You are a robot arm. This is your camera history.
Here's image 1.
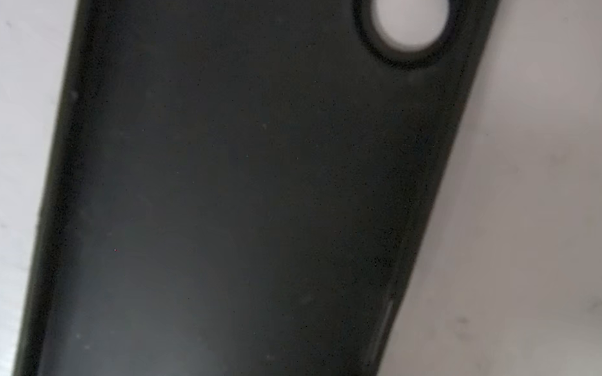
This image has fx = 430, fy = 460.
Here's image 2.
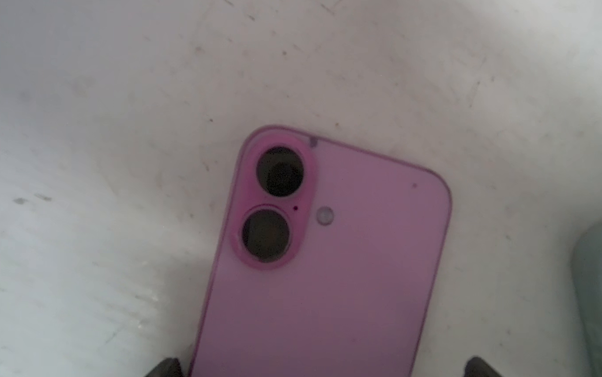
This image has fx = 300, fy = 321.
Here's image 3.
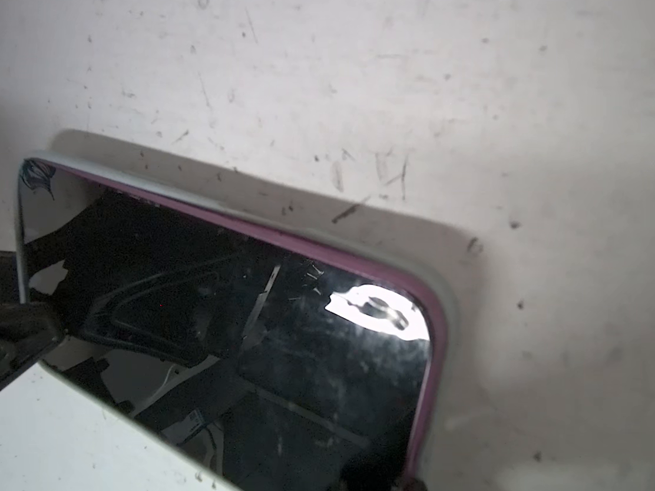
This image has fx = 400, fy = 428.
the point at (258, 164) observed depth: 10 cm
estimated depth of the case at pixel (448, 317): 9 cm
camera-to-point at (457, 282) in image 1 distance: 10 cm
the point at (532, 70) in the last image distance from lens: 7 cm
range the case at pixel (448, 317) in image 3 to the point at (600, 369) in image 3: 3 cm
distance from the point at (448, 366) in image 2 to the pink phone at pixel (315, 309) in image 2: 6 cm
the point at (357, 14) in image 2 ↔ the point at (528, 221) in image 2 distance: 9 cm
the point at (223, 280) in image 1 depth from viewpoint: 10 cm
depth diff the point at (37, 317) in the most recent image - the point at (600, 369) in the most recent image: 6 cm
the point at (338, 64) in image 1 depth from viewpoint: 9 cm
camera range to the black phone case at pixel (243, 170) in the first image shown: 10 cm
